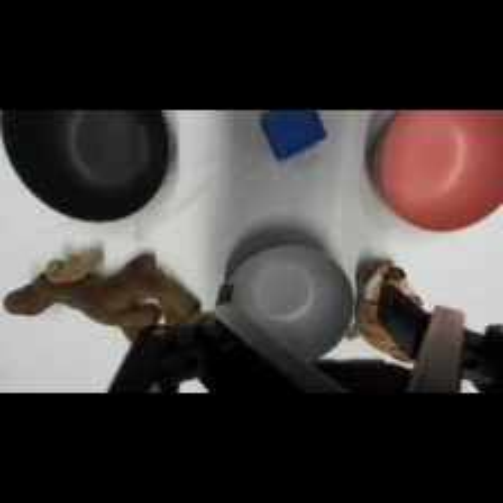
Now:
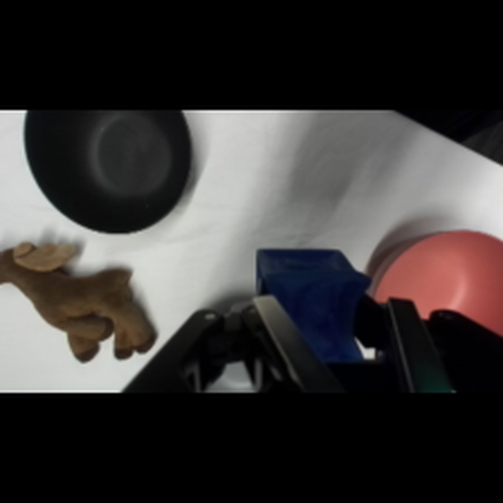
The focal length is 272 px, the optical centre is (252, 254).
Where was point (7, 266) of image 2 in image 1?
[46, 287]
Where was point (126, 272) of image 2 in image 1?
[150, 255]
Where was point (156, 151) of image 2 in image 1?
[129, 132]
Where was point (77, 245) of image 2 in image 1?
[97, 248]
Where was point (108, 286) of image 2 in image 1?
[139, 271]
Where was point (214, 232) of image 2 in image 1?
[212, 186]
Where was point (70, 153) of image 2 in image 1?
[55, 164]
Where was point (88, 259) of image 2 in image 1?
[112, 256]
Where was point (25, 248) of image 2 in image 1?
[54, 266]
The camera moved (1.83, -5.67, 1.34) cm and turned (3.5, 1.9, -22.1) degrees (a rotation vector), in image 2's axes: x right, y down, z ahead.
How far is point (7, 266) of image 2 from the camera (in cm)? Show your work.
Same point in image 1: (46, 287)
Lens distortion: small
Without the rotation = (46, 287) rotated by (-3.5, -1.9, 22.1) degrees = (31, 220)
Disparity in y = 220 - 266 = -46 px
Pixels from centre = 220 - 254 = -34 px
Depth = (focal length * move down - pixels from centre * move ahead) / disparity = (272 * (-5.67) - (-34) * 1.34) / (-46) = (-1542.24 - (-45.56)) / (-46) = -1496.68 / (-46) = 32.5 cm
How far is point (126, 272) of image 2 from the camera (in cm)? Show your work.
Same point in image 1: (150, 255)
Lens distortion: small
Without the rotation = (150, 255) rotated by (-3.5, -1.9, 22.1) degrees = (144, 231)
Disparity in y = 231 - 272 = -41 px
Pixels from centre = 231 - 254 = -23 px
Depth = (focal length * move down - pixels from centre * move ahead) / disparity = (272 * (-5.67) - (-23) * 1.34) / (-41) = (-1542.24 - (-30.82)) / (-41) = -1511.42 / (-41) = 36.9 cm
